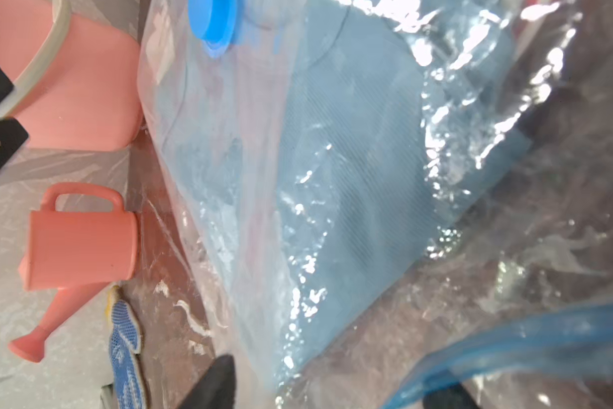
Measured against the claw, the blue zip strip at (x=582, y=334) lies right.
